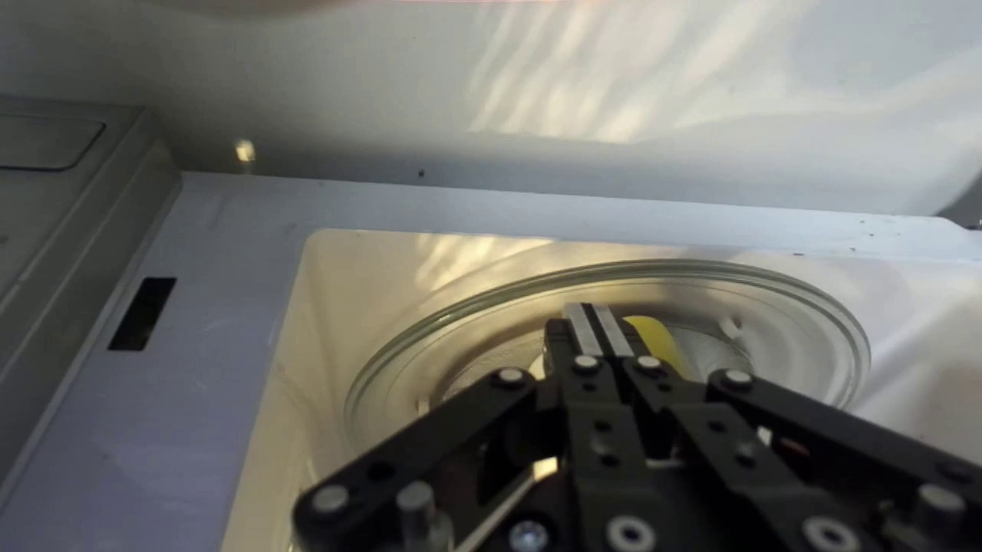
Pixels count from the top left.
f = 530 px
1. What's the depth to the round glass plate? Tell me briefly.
Roughly 23.9 centimeters.
